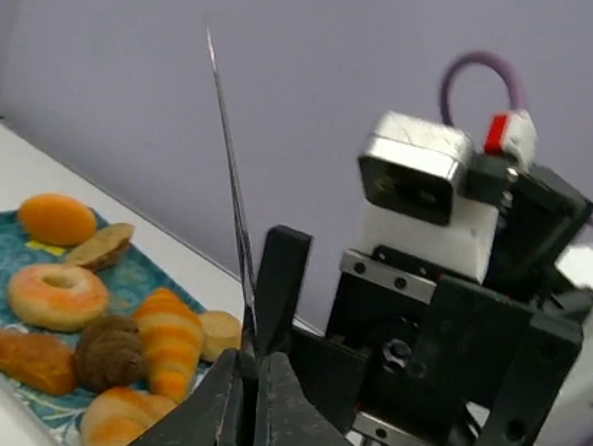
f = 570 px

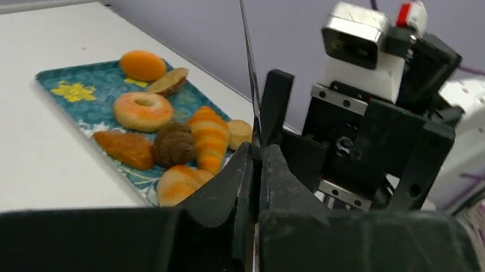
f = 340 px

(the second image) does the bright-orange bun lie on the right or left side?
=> left
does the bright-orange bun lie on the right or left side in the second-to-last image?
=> left
